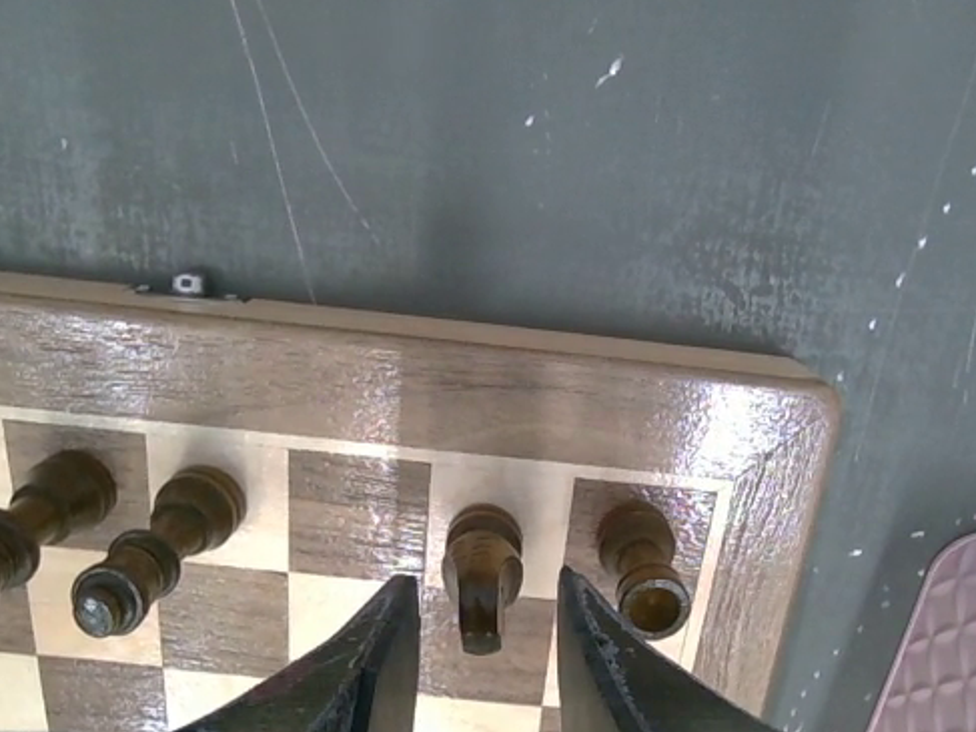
- Does moving the dark pawn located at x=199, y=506 to the image centre require increasing its x-coordinate?
- yes
- Is the gripper's left side, from the camera's view, the side facing the dark pawn?
- yes
